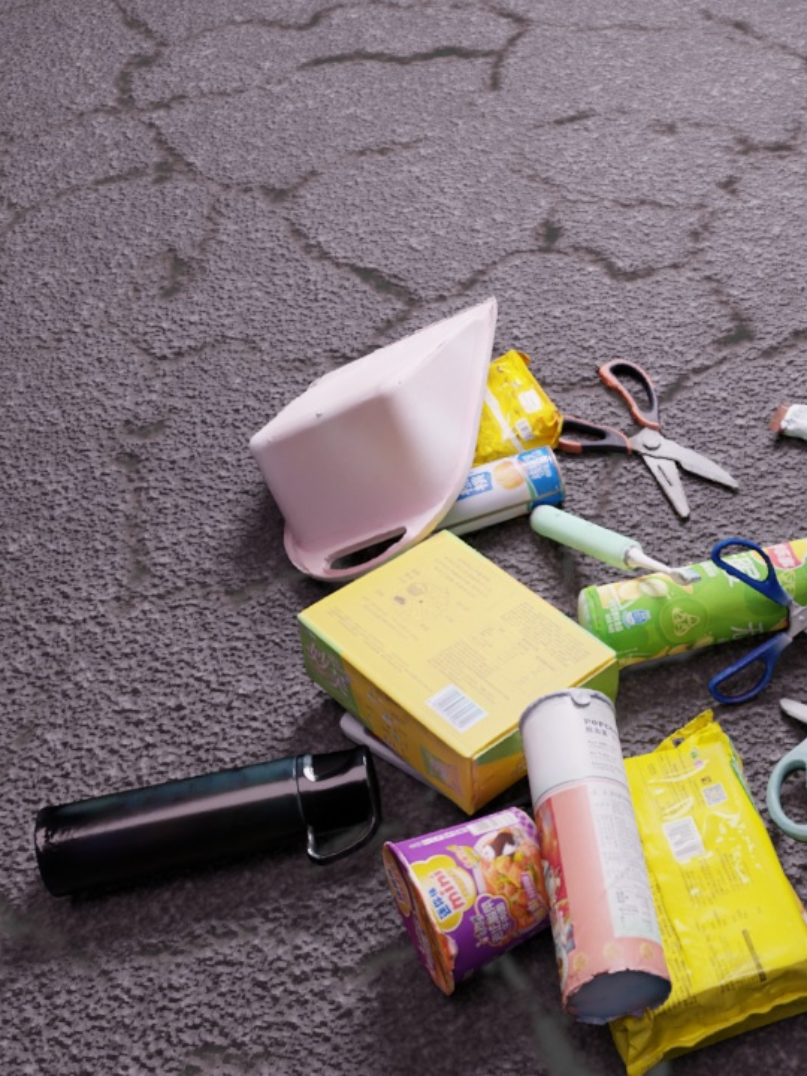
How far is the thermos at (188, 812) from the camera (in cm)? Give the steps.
Edge pixels: (34, 850), (380, 799)
True span across the line of sight ≈ 25.9 cm
Span in the image = √((380 - 34)² + (850 - 799)²) = 350 px
Focal length ≈ 1370 px
Distance from the camera = focal length × true span / span in the image = 1370 × 25.9 / 350 = 101.4 cm
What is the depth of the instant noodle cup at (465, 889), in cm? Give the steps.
Edge pixels: (408, 839), (451, 993)
True span across the line of sight ≈ 11.1 cm
Span in the image = √((451 - 408)² + (993 - 839)²) = 160 px
Distance from the camera = focal length × true span / span in the image = 1370 × 11.1 / 160 = 95.0 cm
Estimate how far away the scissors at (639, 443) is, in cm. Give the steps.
Edge pixels: (563, 418), (737, 487)
True span across the line of sight ≈ 17.6 cm
Span in the image = √((737 - 563)² + (487 - 418)²) = 187 px
Distance from the camera = focal length × true span / span in the image = 1370 × 17.6 / 187 = 128.9 cm
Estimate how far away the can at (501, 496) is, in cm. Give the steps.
Edge pixels: (439, 527), (564, 488)
True span across the line of sight ≈ 11.7 cm
Span in the image = √((564 - 439)² + (527 - 488)²) = 131 px
Distance from the camera = focal length × true span / span in the image = 1370 × 11.7 / 131 = 122.4 cm
